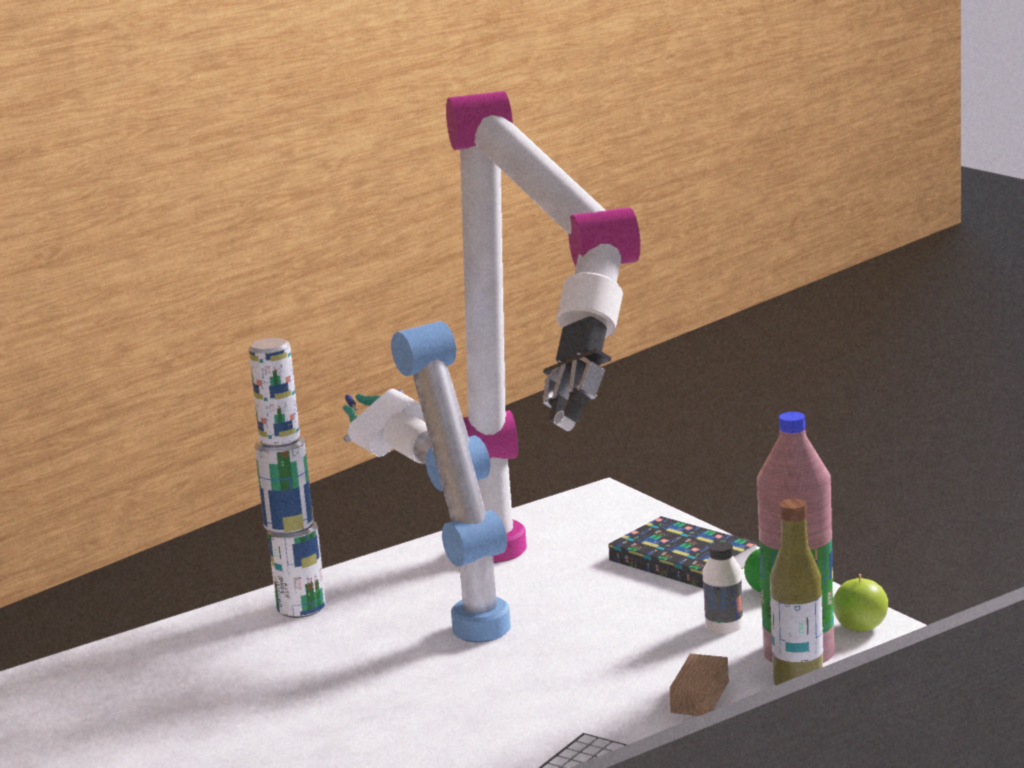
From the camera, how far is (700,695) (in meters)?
2.46

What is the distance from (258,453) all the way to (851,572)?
2.50 m

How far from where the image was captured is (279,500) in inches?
108.02

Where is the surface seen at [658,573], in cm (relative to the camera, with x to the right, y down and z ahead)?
(19.9, 25.7, 285.1)

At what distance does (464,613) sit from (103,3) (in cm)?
273.1

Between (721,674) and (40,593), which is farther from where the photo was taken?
(40,593)

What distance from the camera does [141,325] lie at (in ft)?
17.17

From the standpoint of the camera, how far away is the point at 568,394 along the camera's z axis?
8.008ft

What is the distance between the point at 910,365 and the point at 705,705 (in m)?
3.98

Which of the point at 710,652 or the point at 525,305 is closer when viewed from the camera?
the point at 710,652

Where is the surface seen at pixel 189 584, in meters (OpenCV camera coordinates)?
(-0.789, 0.490, 5.144)

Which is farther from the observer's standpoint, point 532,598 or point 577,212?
point 532,598

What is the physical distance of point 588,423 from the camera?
6.02 metres

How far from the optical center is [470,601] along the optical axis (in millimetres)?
2693

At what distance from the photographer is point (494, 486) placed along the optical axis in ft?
9.54

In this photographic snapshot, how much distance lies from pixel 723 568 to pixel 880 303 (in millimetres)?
4379

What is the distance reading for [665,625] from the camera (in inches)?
106.48
